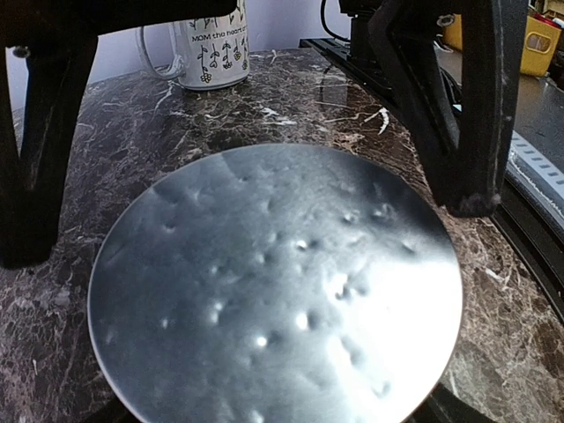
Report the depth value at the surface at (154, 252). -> 62 millimeters.
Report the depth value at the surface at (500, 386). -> 84 millimeters.
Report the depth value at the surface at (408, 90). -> 74 millimeters.
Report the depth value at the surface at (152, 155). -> 218 millimeters.
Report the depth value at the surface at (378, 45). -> 84 millimeters.
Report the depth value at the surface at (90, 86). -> 404 millimeters.
